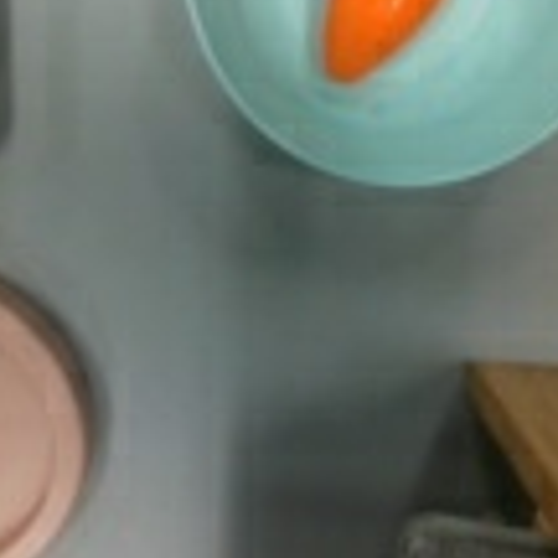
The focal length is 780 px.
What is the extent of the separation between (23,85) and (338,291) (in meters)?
0.129

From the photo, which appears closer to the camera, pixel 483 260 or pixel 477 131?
pixel 477 131

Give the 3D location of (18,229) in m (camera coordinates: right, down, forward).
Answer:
(-0.091, -0.017, 0.280)

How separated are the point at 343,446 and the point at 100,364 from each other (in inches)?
3.90

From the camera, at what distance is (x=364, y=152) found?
9.72 inches

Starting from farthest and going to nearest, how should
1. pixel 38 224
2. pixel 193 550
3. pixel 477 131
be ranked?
pixel 193 550 > pixel 38 224 > pixel 477 131

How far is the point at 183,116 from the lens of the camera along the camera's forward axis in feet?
0.889

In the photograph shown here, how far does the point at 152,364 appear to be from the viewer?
0.969 feet

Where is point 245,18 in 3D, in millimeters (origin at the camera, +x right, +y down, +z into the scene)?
(-11, -82, 251)

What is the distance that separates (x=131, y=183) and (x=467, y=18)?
0.127 meters

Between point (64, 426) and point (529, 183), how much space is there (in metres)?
0.187

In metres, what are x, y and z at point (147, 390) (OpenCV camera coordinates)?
(-0.050, 0.042, 0.298)

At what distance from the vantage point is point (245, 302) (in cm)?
29.0

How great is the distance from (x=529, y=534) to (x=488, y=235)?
0.114 m

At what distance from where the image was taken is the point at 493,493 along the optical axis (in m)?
0.313

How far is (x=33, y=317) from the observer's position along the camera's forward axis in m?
0.279

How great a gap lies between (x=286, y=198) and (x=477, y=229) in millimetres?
71

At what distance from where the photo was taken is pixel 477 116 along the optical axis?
252 millimetres

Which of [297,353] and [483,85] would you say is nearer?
[483,85]

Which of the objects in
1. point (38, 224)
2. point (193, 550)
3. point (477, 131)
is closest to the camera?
point (477, 131)

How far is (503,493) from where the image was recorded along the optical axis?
313 mm

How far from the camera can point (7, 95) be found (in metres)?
0.268

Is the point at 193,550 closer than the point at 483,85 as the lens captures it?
No
